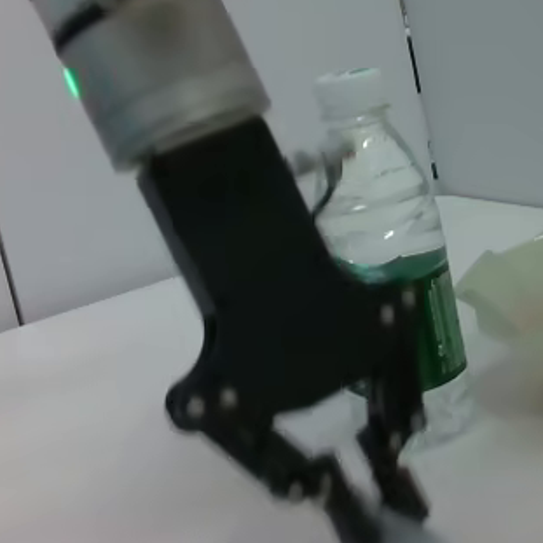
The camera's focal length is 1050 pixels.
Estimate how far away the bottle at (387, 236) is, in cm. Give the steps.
Real span ≈ 17.8 cm
Endpoints: (322, 77), (466, 425)
Span in the image = √((466 − 322)² + (425 − 77)²) = 377 px
Distance from the camera = focal length × real span ÷ span in the image = 1050 × 17.8 ÷ 377 = 49.6 cm
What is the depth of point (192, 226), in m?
0.341
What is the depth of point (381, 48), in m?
1.034
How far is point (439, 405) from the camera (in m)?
0.492
